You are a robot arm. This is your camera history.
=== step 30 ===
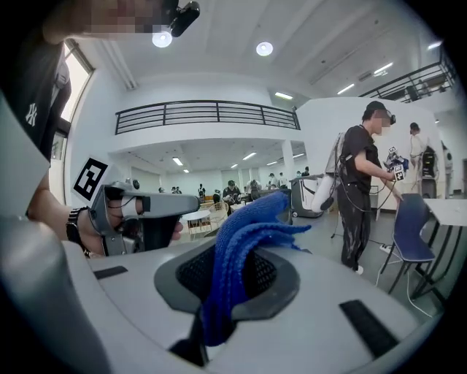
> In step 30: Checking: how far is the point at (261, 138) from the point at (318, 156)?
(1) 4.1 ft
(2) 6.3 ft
2
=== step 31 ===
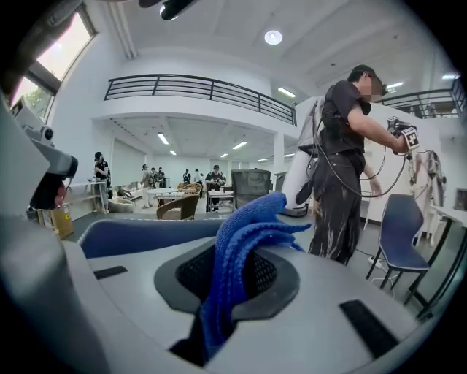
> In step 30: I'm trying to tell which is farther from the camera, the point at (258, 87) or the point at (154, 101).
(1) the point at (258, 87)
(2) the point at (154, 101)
1
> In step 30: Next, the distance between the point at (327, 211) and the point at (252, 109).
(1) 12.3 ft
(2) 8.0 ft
1
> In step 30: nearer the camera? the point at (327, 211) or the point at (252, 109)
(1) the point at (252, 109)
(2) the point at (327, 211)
2
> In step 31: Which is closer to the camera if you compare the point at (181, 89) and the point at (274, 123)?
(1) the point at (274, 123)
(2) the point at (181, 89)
2
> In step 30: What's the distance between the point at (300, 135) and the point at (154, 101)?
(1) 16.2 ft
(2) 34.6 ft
1
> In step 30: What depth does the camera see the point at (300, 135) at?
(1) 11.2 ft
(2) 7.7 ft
1
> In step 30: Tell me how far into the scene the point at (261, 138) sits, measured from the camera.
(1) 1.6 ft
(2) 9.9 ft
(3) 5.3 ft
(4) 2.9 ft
2
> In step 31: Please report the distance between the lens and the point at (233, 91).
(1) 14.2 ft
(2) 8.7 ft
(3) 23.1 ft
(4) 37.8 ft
2
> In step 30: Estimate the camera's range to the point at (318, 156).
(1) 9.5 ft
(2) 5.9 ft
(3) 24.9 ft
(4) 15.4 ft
1
